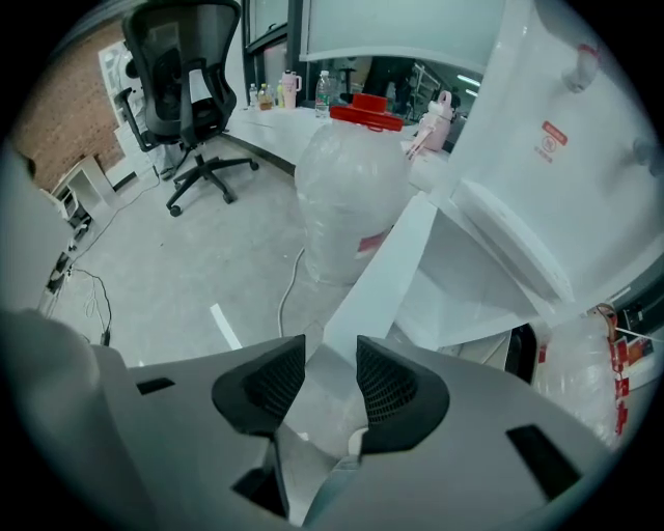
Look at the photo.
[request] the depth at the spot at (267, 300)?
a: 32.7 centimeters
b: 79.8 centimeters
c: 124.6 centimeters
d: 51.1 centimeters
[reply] d
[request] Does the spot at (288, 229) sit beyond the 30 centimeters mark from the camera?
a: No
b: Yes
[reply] b
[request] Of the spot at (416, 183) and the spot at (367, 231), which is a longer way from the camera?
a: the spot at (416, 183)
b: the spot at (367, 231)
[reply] a
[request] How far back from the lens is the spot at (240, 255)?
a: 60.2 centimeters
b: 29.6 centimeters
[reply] a
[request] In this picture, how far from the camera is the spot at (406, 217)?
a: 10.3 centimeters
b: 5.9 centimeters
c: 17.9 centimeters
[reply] c
